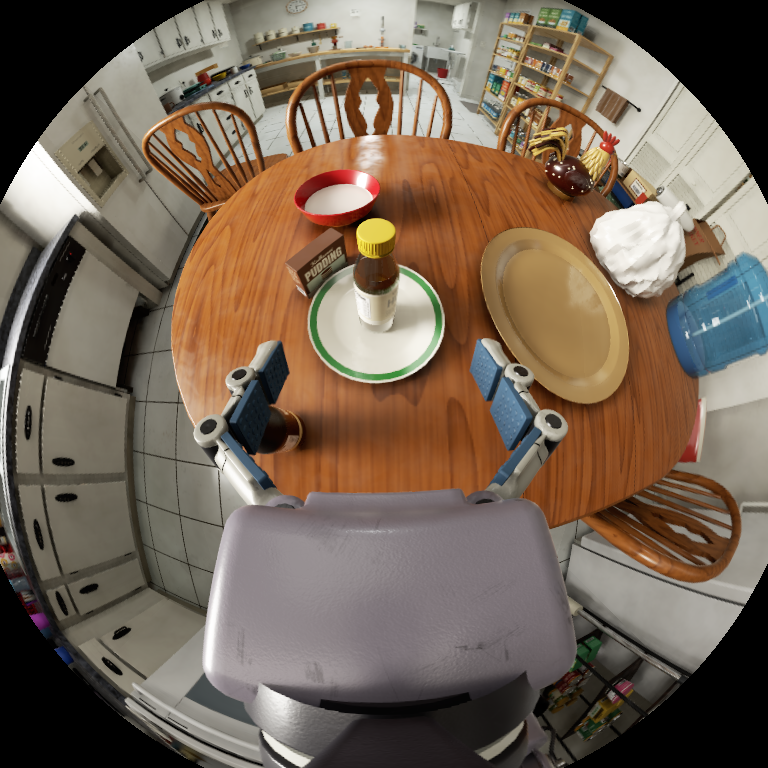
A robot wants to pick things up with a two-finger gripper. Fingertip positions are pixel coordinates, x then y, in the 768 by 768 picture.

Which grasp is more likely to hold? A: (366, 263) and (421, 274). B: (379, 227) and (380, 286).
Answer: B

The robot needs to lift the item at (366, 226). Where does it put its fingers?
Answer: [[348, 254], [405, 254]]

